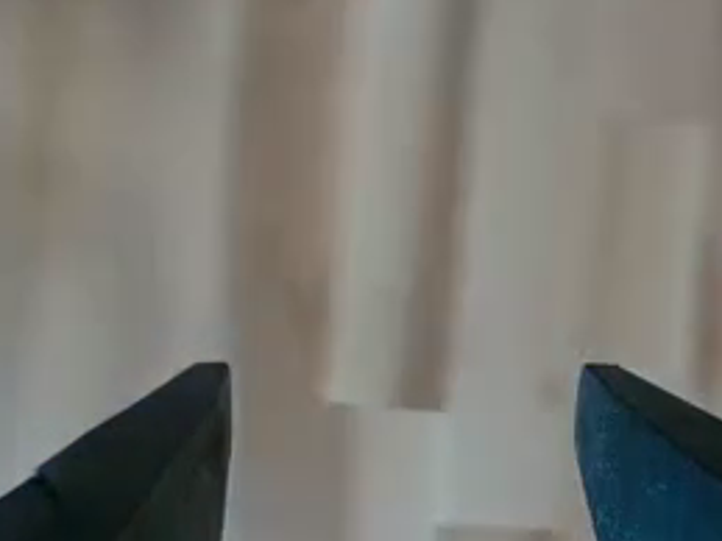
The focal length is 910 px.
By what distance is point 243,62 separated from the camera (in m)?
0.321

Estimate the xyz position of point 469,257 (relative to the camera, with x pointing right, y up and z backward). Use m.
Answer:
(0.039, 0.005, -0.328)

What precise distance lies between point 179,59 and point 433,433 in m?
0.162

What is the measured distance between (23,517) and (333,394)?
0.259 metres

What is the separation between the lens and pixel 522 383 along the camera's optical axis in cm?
33.0

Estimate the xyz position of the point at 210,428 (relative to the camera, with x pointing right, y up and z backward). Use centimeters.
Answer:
(-1.5, -1.6, -9.1)

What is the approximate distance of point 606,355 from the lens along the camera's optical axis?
0.333 meters

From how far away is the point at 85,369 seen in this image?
317 mm

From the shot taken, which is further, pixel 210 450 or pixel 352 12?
pixel 352 12

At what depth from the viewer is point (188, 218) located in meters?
0.320

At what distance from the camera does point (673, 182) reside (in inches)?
13.16

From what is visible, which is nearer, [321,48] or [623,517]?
[623,517]

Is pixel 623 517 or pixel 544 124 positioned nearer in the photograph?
pixel 623 517

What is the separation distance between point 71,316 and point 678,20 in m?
0.246

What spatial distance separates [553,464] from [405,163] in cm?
12.2

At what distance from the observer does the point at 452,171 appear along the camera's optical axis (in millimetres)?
328

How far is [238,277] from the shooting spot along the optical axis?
12.66 inches

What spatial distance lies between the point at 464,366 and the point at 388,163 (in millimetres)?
78

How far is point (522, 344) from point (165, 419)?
256 millimetres

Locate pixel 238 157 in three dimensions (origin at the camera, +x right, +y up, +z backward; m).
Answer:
(-0.044, 0.040, -0.321)

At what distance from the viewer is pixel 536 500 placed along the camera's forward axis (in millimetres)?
331
